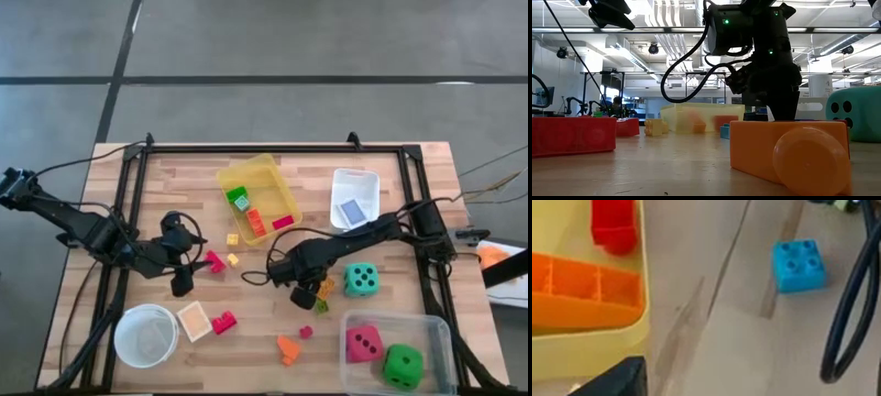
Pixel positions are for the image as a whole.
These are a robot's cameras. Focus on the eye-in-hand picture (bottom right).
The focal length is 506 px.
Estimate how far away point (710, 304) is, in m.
0.369
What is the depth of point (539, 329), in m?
0.342
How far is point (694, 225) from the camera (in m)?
0.409
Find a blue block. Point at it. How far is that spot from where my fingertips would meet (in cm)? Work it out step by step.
Where the fingertips would meet: pixel (768, 375), depth ≈ 11.0 cm
Blue block: pixel (800, 262), depth ≈ 36.7 cm
Forward = object depth − fingertip depth = 36.7 − 11.0 = 25.7 cm
Right of the fingertips ≈ 4.7 cm
Down from the fingertips ≈ -3.7 cm
Distance = √(forward² + right² + down²) = √(25.7² + 4.7² + (-3.7)²) = 26.4 cm
